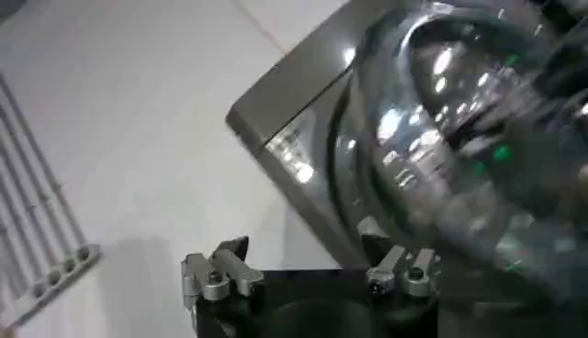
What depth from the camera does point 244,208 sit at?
150.9 centimetres

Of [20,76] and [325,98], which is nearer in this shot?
[325,98]

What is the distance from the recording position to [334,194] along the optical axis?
662 millimetres

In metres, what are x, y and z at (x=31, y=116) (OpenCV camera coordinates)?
(-1.700, -0.367, 1.944)

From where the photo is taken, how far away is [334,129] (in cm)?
67.6

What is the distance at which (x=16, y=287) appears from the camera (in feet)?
5.498

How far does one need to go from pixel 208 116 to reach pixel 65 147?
0.947m

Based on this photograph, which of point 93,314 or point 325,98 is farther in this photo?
point 93,314

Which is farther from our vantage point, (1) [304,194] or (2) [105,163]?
(2) [105,163]

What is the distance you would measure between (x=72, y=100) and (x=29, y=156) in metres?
0.433

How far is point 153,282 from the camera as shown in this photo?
4.977 ft

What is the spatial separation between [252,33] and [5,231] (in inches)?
73.32

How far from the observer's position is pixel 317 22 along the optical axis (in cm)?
163.4

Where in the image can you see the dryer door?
(469,138)

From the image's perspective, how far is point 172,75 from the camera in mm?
1769

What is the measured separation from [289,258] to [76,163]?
140.3cm

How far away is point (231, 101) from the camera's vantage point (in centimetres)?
164.9

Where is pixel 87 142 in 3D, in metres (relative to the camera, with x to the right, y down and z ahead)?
(-1.239, -0.180, 1.800)
